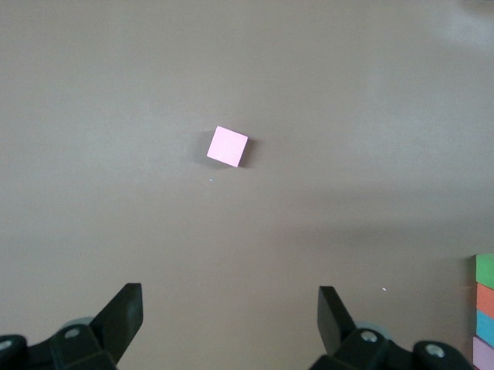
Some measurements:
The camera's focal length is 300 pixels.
Vertical misalignment, gripper frame, to the matte pink foam cube at x=228, y=144: how much and which way? Reply in plain English.
Seen from the wrist camera, the matte pink foam cube at x=228, y=144 sits off the gripper axis vertically, at 10.8 cm up.
Would you say the matte pink foam cube at x=228, y=144 is left or right of the gripper? Reply in plain English.
Horizontally, the matte pink foam cube at x=228, y=144 is offset from the gripper to the left.
